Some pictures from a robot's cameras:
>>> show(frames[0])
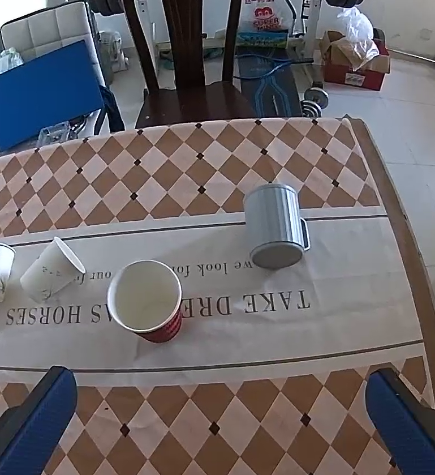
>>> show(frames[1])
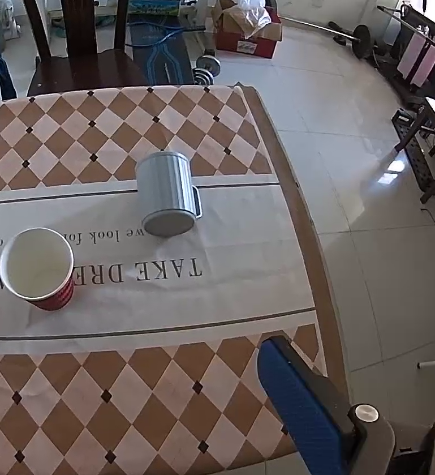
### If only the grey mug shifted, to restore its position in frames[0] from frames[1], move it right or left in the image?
right

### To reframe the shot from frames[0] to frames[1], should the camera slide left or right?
right

